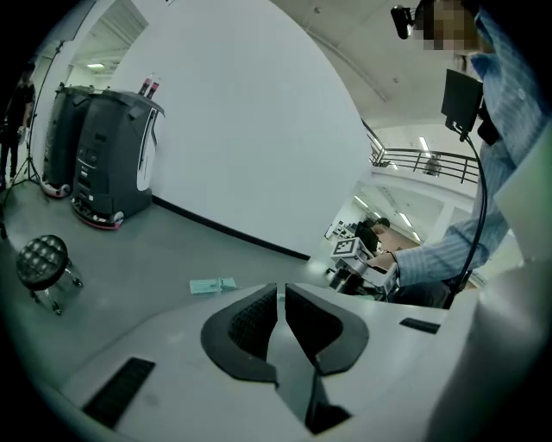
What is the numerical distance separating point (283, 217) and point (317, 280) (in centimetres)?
102.9

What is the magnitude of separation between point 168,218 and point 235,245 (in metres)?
0.844

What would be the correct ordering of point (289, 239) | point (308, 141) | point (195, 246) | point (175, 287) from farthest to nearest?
1. point (289, 239)
2. point (308, 141)
3. point (195, 246)
4. point (175, 287)

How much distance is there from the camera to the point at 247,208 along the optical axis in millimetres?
1561

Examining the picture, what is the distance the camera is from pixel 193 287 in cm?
77.5

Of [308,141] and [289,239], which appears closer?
[308,141]

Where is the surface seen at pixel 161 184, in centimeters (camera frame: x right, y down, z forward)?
(-132.8, -42.5, 118.6)

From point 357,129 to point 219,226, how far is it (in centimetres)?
225.8

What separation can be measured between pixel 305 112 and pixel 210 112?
3.339 feet

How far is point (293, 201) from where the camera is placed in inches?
65.30

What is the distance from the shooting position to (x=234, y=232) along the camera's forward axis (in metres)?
1.654

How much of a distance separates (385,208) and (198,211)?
6659mm

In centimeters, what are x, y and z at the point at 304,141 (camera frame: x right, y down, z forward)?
(32.0, -92.5, 135.4)

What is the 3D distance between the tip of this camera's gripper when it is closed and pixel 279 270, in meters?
1.523

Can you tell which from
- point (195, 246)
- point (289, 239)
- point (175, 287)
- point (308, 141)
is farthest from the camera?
point (289, 239)

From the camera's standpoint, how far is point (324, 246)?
3639mm

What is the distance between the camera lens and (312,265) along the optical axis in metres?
2.093

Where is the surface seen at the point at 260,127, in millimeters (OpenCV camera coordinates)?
(-180, -987, 1194)

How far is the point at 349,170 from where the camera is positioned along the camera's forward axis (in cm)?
164.1

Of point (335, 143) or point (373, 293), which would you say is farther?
point (335, 143)

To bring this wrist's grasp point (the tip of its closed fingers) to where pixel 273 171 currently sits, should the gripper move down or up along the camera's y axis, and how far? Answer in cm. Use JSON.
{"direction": "up", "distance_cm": 62.4}

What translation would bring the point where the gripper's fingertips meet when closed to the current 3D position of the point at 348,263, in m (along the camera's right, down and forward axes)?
(0.145, 0.038, 0.141)

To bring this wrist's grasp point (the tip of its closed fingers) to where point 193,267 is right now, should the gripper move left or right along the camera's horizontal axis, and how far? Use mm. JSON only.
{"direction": "left", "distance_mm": 687}

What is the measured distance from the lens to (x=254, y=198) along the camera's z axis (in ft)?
5.032

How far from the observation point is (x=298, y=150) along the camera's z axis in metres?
1.392

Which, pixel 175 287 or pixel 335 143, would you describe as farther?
pixel 335 143

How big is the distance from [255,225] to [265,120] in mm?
1244
